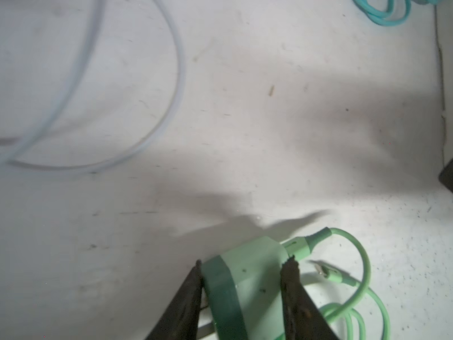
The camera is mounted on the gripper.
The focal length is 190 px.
**Question:** How far away is the pale green charger block at (251, 282) from the hand's fingertips? No need to be exact.
**Answer:** 11 millimeters.

